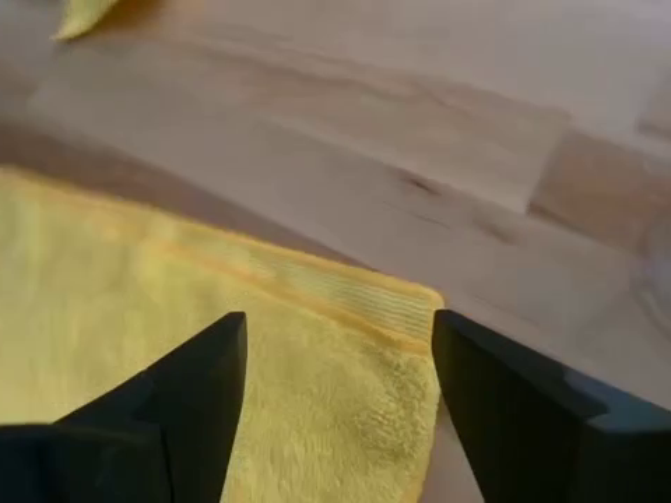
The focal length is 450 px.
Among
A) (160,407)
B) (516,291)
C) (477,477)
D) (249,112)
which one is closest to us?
(160,407)

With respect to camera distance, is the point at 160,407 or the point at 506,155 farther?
the point at 506,155

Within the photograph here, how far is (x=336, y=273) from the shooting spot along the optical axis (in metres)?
0.196

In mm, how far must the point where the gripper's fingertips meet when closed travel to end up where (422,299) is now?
80

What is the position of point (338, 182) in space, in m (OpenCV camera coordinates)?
(0.001, -0.031, 0.206)

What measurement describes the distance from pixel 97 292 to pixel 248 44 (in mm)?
154

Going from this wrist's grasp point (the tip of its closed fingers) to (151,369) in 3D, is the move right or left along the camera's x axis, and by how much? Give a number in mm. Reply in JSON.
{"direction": "left", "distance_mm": 33}

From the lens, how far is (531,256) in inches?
6.96

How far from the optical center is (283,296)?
0.656 feet

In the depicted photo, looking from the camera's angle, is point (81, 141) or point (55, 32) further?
point (55, 32)

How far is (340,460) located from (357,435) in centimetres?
1.2

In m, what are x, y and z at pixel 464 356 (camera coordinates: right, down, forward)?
(0.025, 0.021, 0.090)

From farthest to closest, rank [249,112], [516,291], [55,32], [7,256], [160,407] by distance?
[55,32] > [7,256] > [249,112] > [516,291] > [160,407]

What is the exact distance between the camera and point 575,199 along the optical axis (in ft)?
0.582

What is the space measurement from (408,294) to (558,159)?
0.078m

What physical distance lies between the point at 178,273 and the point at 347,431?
0.109 m

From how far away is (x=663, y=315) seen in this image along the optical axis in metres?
0.161

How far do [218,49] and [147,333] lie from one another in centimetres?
15.6

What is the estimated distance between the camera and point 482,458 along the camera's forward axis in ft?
0.278

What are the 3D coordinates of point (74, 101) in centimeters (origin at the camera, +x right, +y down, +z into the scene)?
(-16.1, -9.3, 26.7)

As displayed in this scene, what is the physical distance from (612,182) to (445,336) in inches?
4.70

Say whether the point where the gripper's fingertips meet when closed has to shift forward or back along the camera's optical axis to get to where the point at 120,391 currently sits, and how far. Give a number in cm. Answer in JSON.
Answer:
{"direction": "back", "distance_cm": 4.5}

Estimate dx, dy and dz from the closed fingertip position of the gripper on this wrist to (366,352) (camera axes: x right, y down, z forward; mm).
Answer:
(10, 22, 75)

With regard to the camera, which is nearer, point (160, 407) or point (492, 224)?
point (160, 407)

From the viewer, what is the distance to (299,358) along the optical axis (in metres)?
0.191

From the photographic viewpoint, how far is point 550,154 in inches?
7.24

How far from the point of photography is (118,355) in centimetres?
21.6
